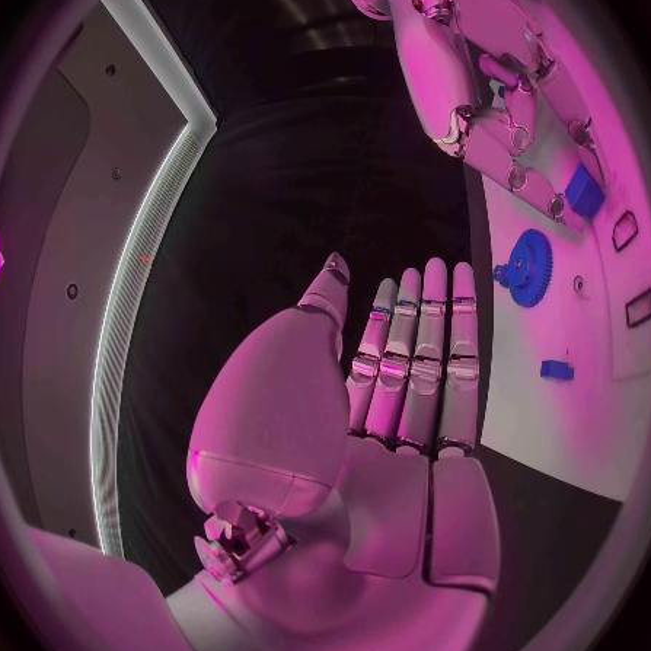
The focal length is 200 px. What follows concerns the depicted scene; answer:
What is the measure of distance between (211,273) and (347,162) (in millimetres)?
666

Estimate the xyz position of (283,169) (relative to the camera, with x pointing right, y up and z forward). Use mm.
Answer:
(-181, 537, 741)

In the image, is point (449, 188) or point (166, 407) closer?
point (449, 188)

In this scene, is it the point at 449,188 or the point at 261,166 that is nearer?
the point at 449,188

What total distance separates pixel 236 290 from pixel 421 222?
2.252 feet

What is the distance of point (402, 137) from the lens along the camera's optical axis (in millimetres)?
625

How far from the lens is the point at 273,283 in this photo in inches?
26.43

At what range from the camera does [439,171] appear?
1.879ft

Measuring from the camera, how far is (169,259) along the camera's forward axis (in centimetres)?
86.6

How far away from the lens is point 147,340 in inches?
32.54

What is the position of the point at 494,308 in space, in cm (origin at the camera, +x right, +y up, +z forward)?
(21.1, 1.6, 19.4)

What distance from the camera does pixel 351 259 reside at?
24.17 inches

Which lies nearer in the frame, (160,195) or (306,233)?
(306,233)

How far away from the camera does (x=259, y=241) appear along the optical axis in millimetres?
714

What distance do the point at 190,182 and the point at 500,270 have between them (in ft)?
4.80

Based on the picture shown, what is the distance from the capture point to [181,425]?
0.68m

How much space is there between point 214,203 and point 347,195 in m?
0.67
